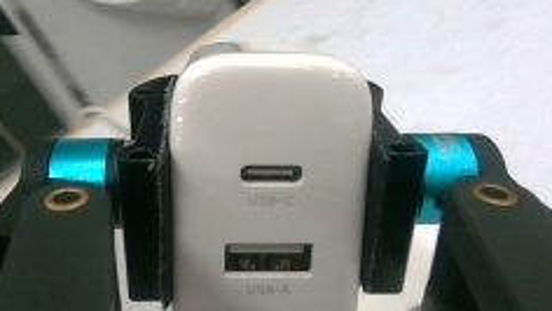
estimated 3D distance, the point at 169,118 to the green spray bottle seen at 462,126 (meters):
Not in view.
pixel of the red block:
Red block not found.
